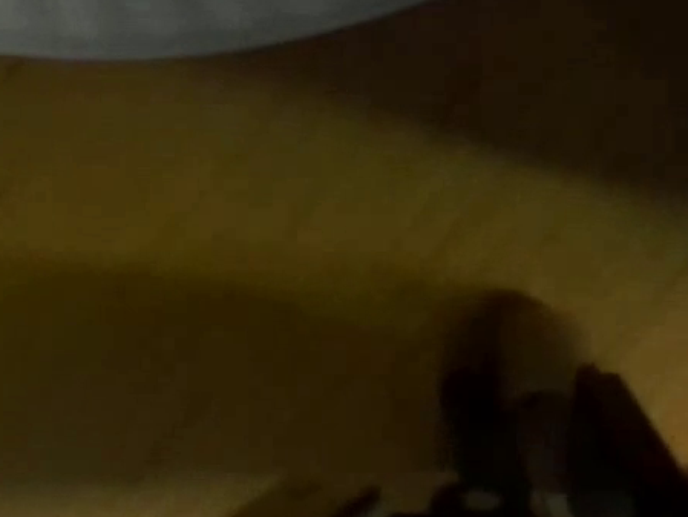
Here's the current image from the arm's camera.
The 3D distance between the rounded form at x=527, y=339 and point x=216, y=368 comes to 48 mm.
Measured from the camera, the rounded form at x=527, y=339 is 171 mm away.
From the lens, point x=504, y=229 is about 168 mm away.
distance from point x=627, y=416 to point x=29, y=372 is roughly 90 mm
